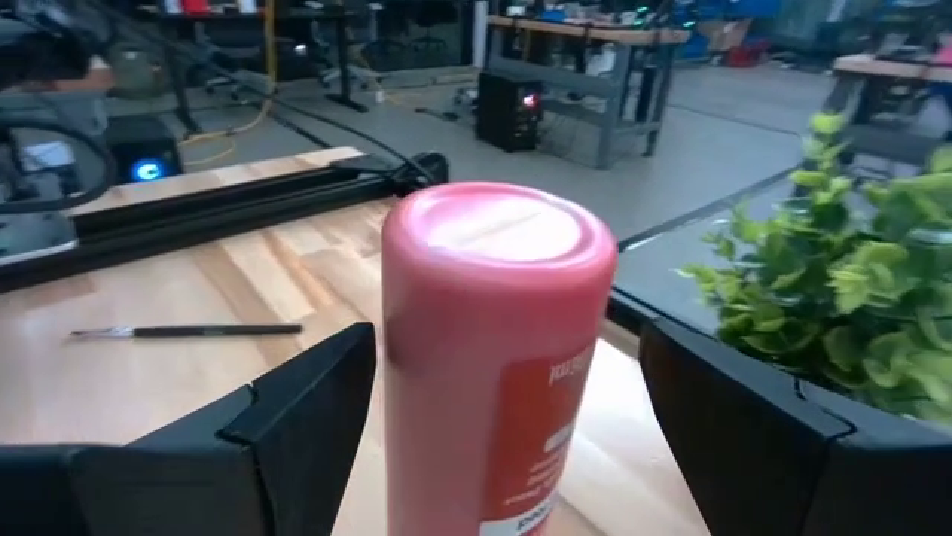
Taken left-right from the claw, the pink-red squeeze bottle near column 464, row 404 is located 1.2cm left.
